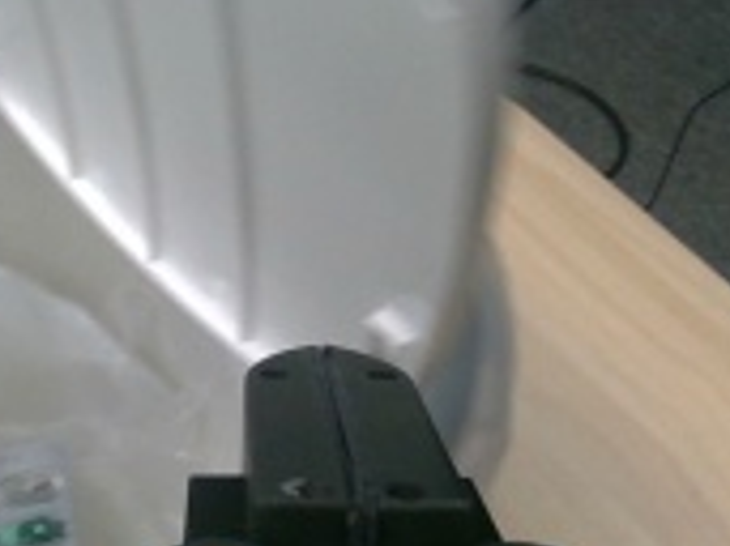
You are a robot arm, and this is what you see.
**Which one is more distant from the lens: pixel column 706, row 364 or pixel column 471, row 125?
[1] pixel column 471, row 125
[2] pixel column 706, row 364**
[2]

**Please identify which of pixel column 275, row 78 and pixel column 527, row 49 is nearest the camera.
[1] pixel column 527, row 49
[2] pixel column 275, row 78**
[2]

**How far is pixel column 633, row 496 from where the picture was taken?
[1] 7.6 inches
[2] 16.2 inches**
[2]

**Range to pixel column 437, row 241?
[1] 5.1 inches
[2] 9.5 inches**
[1]

**At what distance from the camera does pixel column 369, row 91 appear?
[1] 4.6 inches
[2] 2.4 inches**
[1]

**Measure pixel column 369, row 91 to pixel column 633, row 496, straight line.
[1] 24.5 inches
[2] 13.3 inches**
[2]

